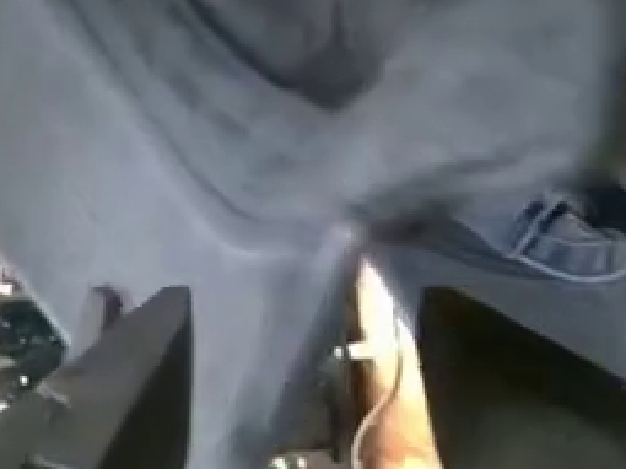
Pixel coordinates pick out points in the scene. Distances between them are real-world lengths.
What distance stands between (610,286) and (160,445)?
25.2cm

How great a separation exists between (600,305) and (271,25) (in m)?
0.192

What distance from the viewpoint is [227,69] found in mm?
173

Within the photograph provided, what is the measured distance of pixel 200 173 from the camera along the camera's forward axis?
165mm

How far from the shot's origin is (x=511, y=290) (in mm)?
327

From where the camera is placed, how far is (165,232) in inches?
6.83

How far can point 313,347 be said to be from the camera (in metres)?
0.111

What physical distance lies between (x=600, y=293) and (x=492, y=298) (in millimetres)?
43

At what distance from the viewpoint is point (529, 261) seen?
12.52 inches

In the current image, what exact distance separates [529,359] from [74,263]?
147mm

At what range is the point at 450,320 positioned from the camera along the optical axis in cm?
9.6

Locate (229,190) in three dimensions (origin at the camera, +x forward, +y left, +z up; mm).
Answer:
(158, 17, 9)

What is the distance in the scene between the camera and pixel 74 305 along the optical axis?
0.687 feet

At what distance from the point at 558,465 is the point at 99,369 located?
43 mm

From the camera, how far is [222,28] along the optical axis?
175 millimetres

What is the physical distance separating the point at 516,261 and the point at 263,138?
0.607 ft

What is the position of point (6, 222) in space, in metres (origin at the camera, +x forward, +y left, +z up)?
(0.214, 0.085, 0.003)

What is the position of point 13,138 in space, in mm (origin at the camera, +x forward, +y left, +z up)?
(198, 77, 25)
